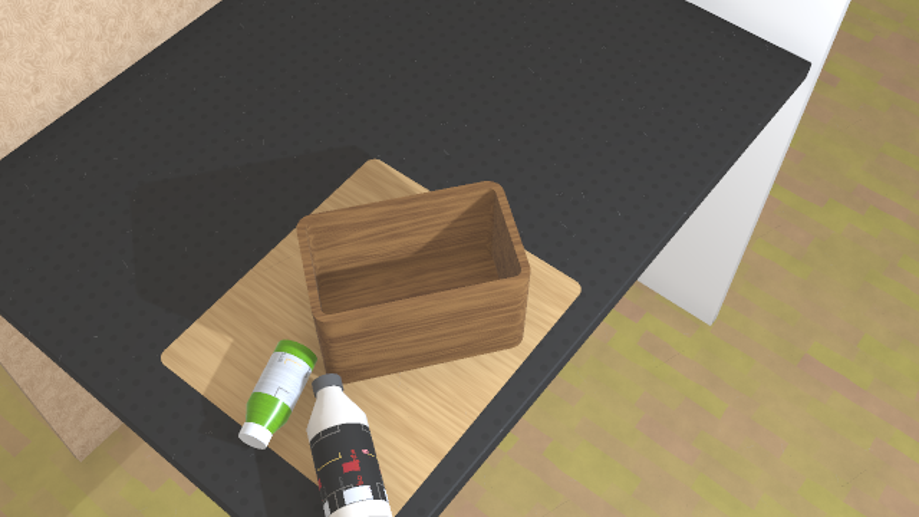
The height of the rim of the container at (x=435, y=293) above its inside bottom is 11.7 cm.
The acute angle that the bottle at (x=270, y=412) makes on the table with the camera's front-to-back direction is 19 deg.
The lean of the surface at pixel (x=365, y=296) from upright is 90 deg.
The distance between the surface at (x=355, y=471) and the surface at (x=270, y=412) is 11.4 cm.
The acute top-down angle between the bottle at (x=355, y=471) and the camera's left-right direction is 74 deg.
